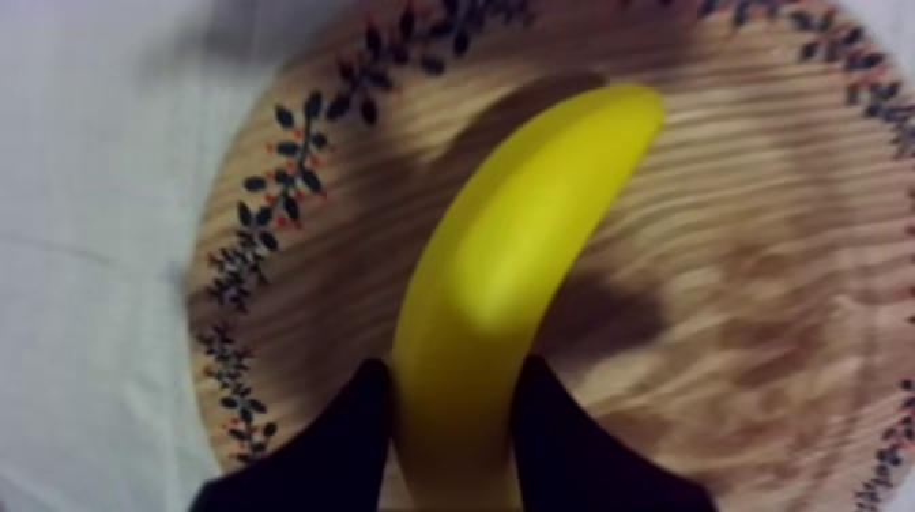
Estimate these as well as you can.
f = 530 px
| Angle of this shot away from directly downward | 15 degrees |
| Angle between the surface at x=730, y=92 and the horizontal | 7 degrees |
